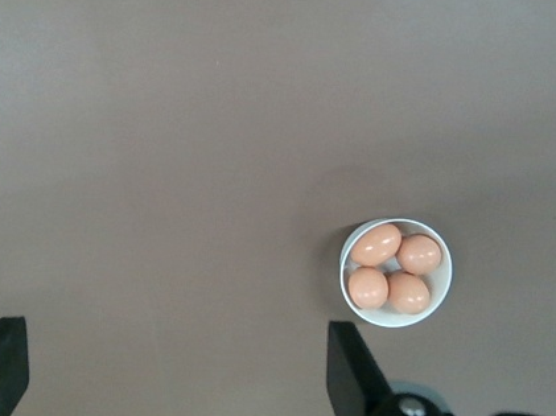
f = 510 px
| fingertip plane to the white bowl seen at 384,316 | 36 cm. |
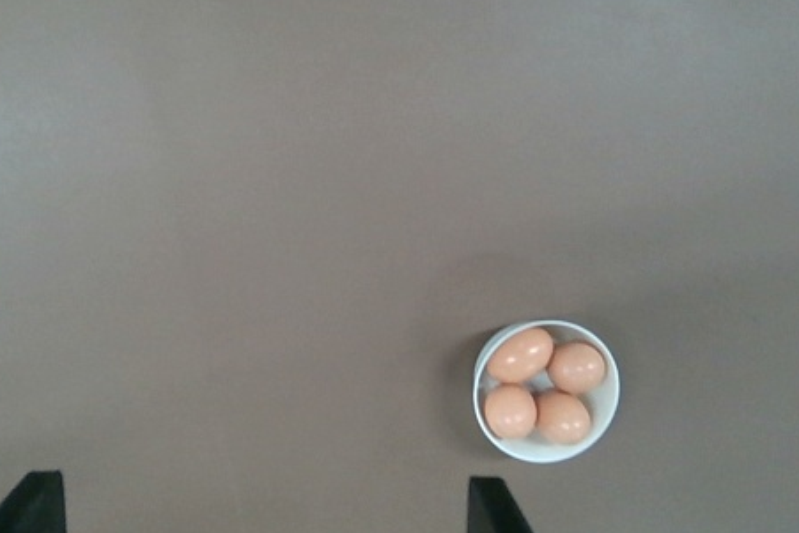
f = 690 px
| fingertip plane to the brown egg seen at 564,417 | 36 cm. |
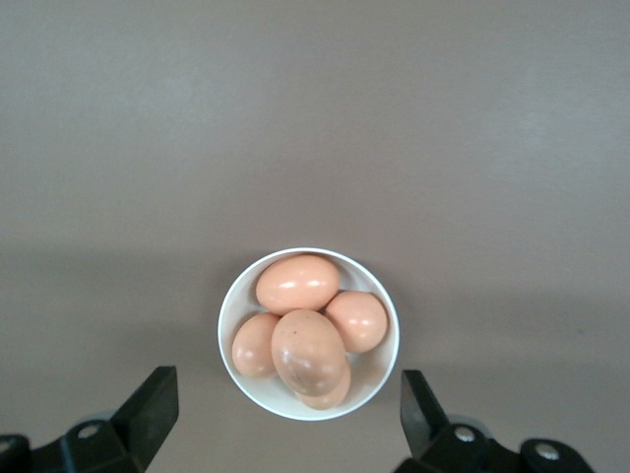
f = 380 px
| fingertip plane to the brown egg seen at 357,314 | 8 cm. |
